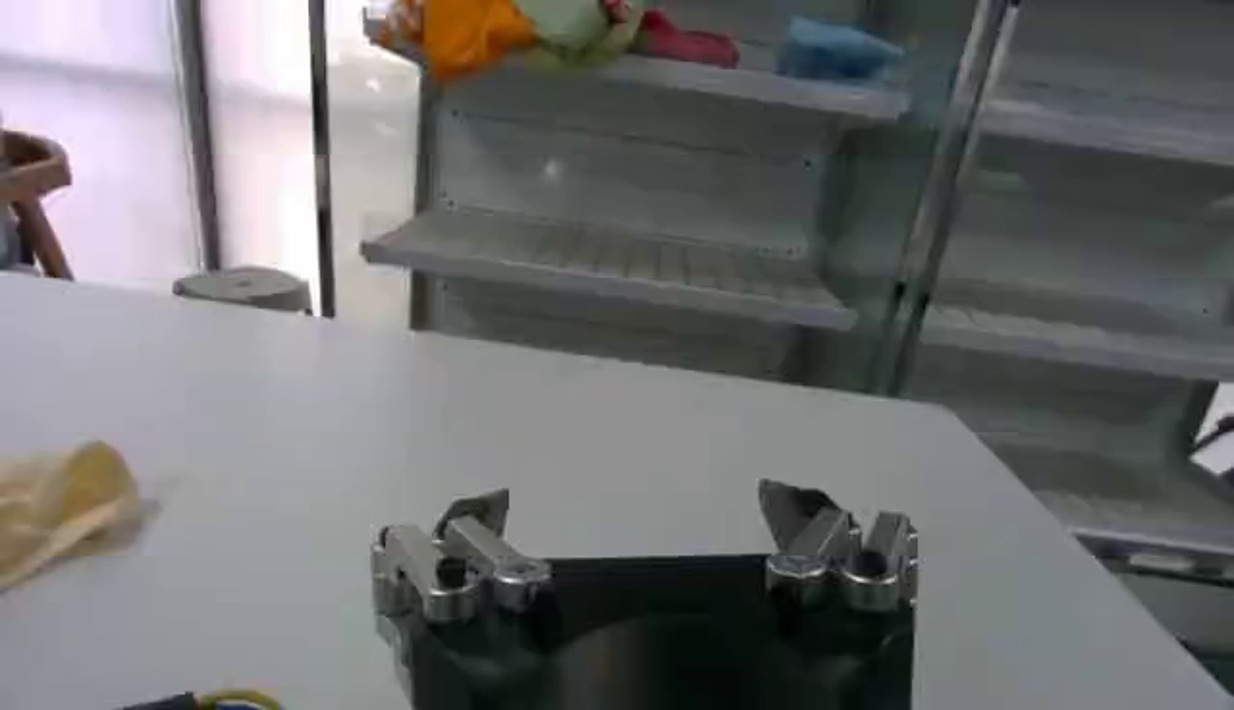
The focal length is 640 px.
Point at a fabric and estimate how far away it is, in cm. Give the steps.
Pixel: (824, 51)
Edge pixels: (784, 44), (888, 64)
Size in the image = sqrt((888 - 784)^2 + (64 - 44)^2) = 106 px
Physical size ≈ 16.9 cm
Depth = focal length * physical size / size in the image = 640 * 16.9 / 106 = 102.0 cm
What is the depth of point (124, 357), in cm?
49.2
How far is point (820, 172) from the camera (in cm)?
138.2
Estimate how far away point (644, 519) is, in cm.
38.8
